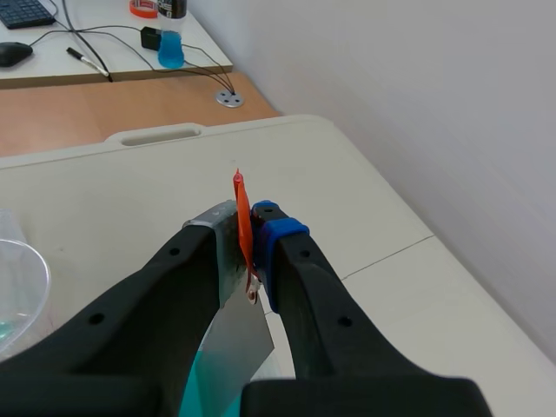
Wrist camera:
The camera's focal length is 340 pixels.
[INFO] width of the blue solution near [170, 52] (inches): 2.2
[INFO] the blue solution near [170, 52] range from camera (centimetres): 87.7
